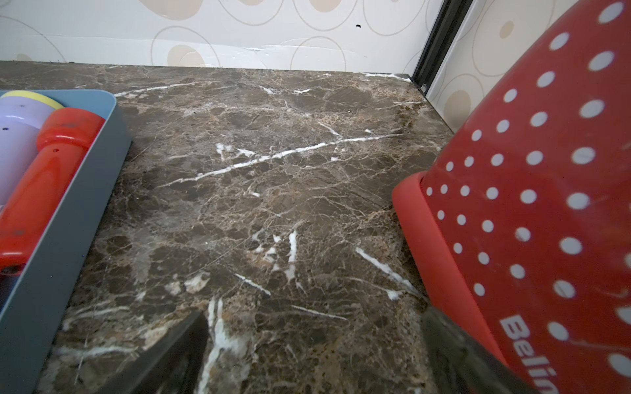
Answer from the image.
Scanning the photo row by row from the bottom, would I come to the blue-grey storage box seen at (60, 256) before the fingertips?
No.
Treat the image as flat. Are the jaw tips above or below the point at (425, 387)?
The jaw tips appear above the point at (425, 387) in the image.
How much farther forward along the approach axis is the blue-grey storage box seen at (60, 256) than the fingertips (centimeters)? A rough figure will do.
I'd say 4 centimeters.
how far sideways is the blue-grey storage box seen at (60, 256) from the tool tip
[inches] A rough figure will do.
6 inches left.
